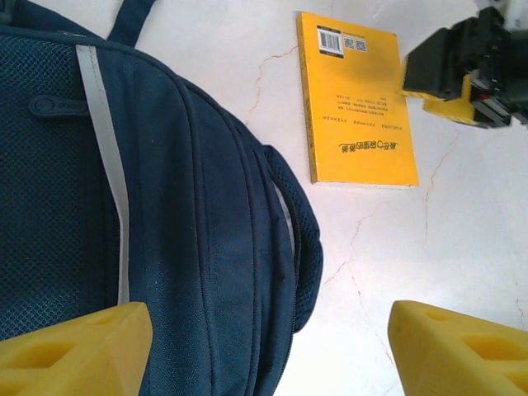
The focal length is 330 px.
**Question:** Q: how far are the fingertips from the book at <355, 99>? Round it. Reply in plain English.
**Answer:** The straight-line distance between the gripper tips and the book at <355, 99> is 34cm.

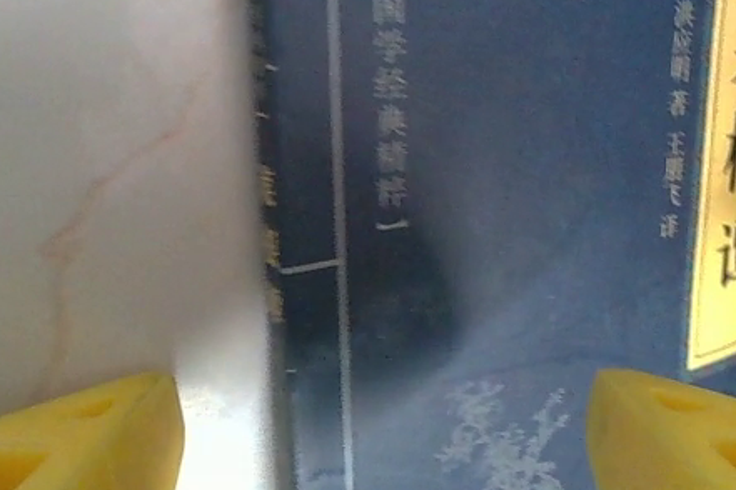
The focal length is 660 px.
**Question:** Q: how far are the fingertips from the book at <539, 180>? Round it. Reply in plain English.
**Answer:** The straight-line distance between the gripper tips and the book at <539, 180> is 4cm.

